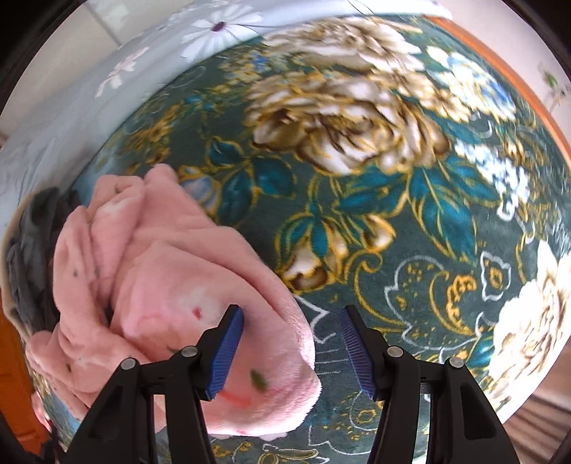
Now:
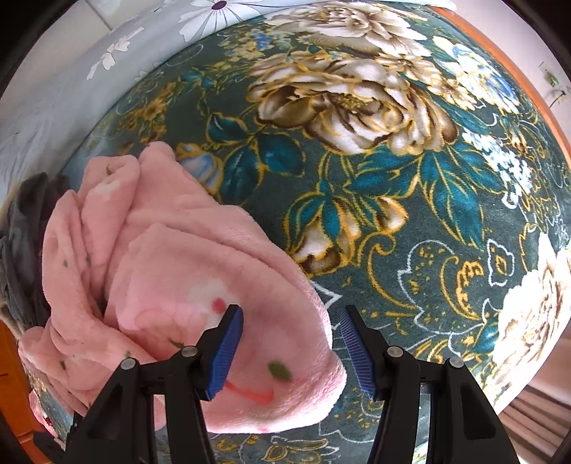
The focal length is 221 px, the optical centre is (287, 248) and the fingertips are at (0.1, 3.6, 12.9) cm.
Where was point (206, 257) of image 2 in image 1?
[202, 273]
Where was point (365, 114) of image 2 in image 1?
[356, 133]
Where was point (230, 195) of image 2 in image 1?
[227, 216]
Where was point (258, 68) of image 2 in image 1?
[255, 91]
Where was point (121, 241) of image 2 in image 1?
[127, 256]
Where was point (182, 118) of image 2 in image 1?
[185, 141]
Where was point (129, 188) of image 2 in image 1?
[135, 208]
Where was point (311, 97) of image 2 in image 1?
[303, 120]
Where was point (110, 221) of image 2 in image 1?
[117, 237]
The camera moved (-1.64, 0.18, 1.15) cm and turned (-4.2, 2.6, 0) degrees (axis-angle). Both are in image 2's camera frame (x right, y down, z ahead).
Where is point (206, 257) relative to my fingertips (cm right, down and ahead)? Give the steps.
In image 1: (202, 273)
Lens distortion: too large to triangulate
Depth by eye ≈ 12.7 cm
Right of the camera ≈ -4.9 cm
Down from the camera ≈ 0.6 cm
Offset = (right, down, depth) − fingertips = (-4.9, 0.6, 12.7) − (0.1, 3.6, 12.9) = (-5.0, -3.0, -0.2) cm
Between the fingers? no
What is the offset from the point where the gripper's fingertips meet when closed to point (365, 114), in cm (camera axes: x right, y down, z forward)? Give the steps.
In image 1: (356, 133)
Lens distortion: too large to triangulate
Depth by eye ≈ 17.9 cm
Right of the camera ≈ 7.7 cm
Down from the camera ≈ -13.3 cm
Offset = (right, down, depth) − fingertips = (7.7, -13.3, 17.9) − (0.1, 3.6, 12.9) = (7.6, -16.9, 5.0) cm
Between the fingers? no
